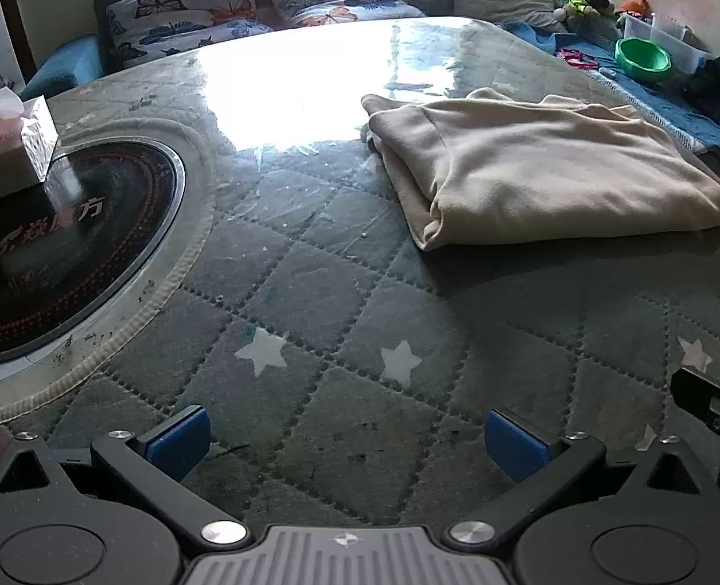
> Based on this photo, what's the distance between the spot at (x=105, y=2) and the spot at (x=145, y=316)? Use centimetres.
183.1
> Based on this photo, what's the distance between the spot at (x=318, y=272) and the spot at (x=416, y=216)? Use centimetres.
6.1
> Based on this photo, what's the distance between the spot at (x=466, y=506) and the spot at (x=222, y=309)? Use centimetres.
13.7
> Is the spot at (x=416, y=216) nearer to the camera than the spot at (x=145, y=316), or the other way round?
spot at (x=145, y=316)
> Tell me the distance from the viewpoint to the spot at (x=466, y=506). Use centimetres.
13.6
> As seen in the photo, which lies farther from the camera: the spot at (x=318, y=272) or the spot at (x=105, y=2)?
spot at (x=105, y=2)
> Let me know whether the spot at (x=487, y=373) is farther from the camera than 8.7 cm. Write 1 for yes and 0 for no.
1
> camera to the spot at (x=222, y=309) distance pls
Use centimetres.
19.4
